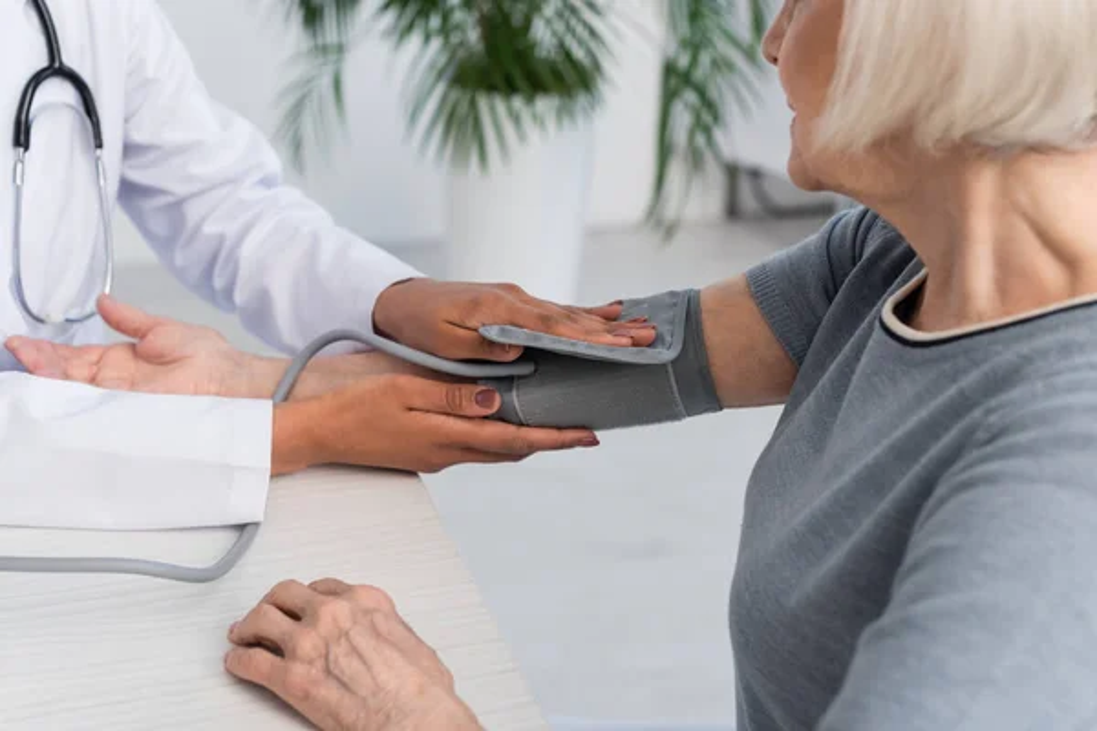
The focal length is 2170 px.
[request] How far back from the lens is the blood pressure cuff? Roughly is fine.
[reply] Close to 1.4 metres.
